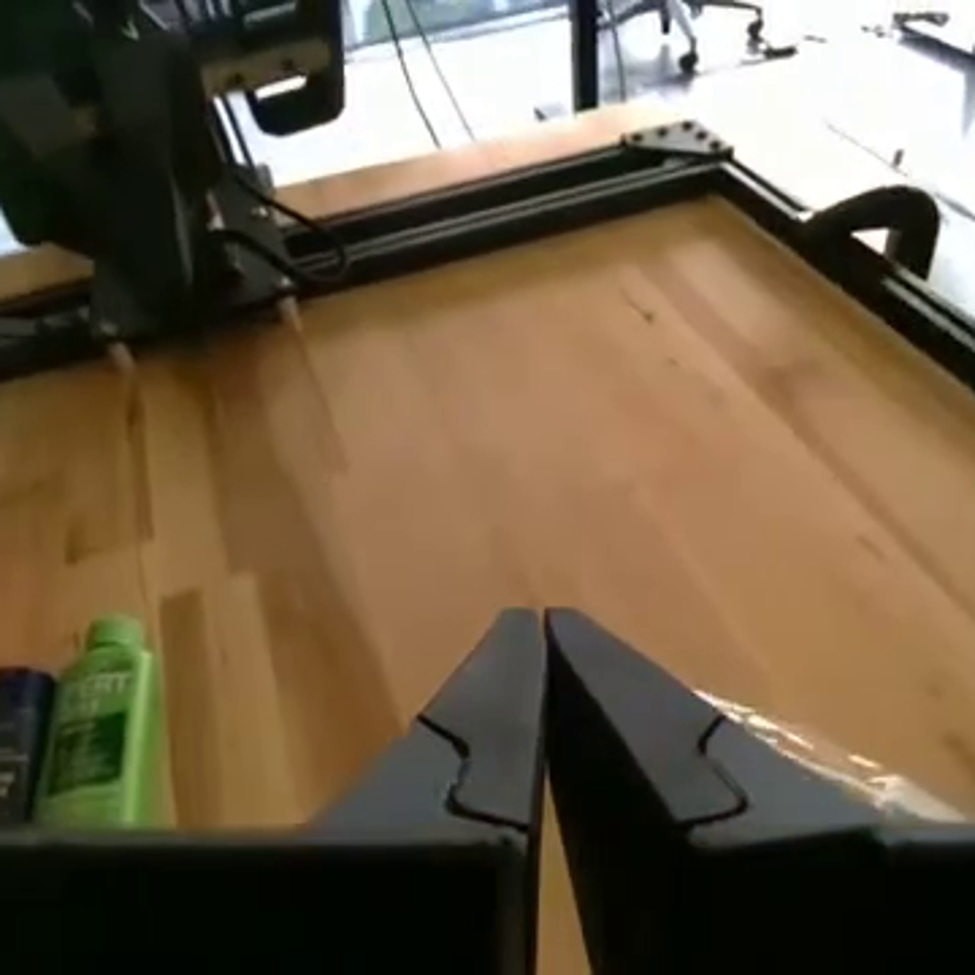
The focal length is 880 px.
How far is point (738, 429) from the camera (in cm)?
43.6
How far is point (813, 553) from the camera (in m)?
0.373
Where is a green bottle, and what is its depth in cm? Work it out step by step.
Location: (106, 762)
Endpoints: (51, 723), (160, 719)
Apparent span = √((160 - 51)² + (723 - 719)²) = 109 px
Real span ≈ 3.9 cm
Distance = focal length · real span / apparent span = 880 · 3.9 / 109 = 31.5 cm
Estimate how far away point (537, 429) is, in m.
0.452
